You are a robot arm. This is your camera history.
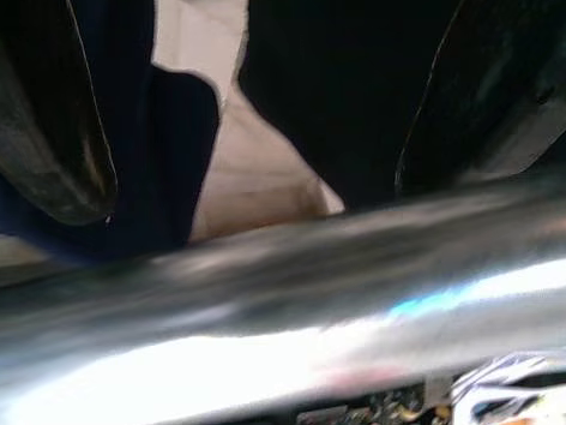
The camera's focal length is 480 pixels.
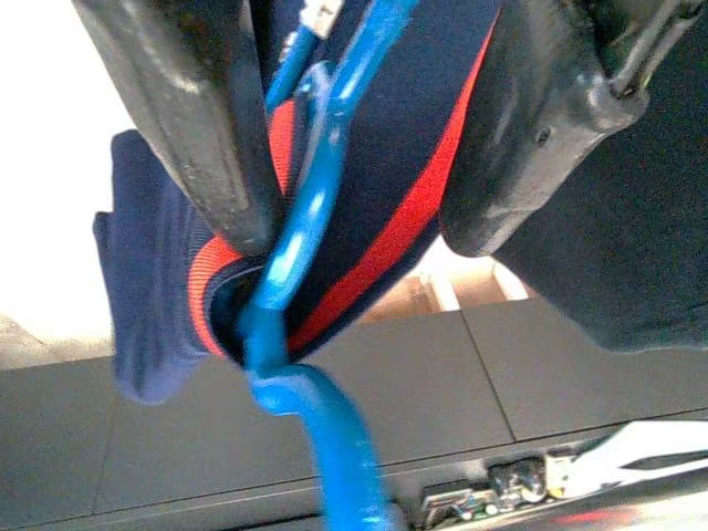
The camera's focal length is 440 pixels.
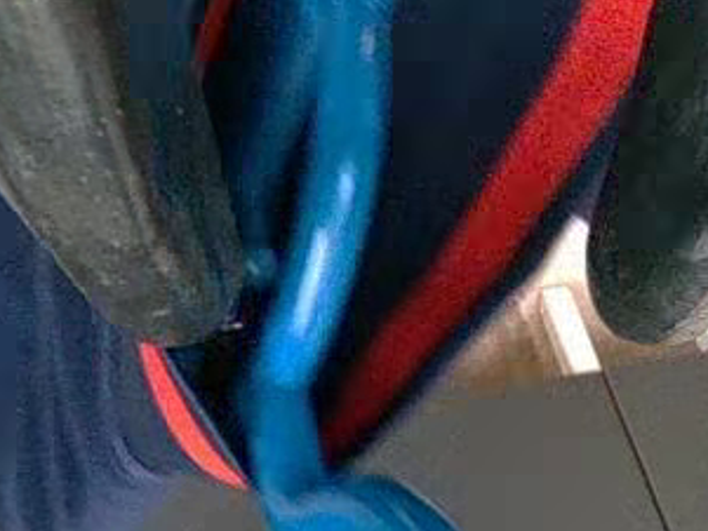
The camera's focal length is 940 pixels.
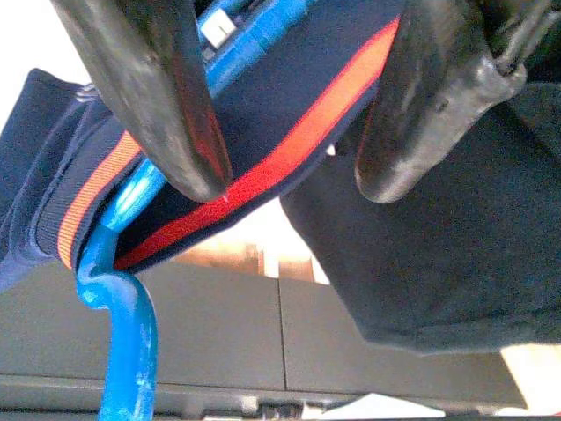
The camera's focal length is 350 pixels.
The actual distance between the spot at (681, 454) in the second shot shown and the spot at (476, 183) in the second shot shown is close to 43.6in.
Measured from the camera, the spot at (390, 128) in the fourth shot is 3.0in away.
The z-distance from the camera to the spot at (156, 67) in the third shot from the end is 2.1in.
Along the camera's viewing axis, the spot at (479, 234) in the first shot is 2.4in out.
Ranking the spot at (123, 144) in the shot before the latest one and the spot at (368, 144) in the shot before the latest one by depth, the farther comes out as the spot at (368, 144) in the shot before the latest one.
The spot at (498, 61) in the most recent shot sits 2.2in from the camera.
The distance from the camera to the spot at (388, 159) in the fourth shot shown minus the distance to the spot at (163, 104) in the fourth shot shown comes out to 0.8in.
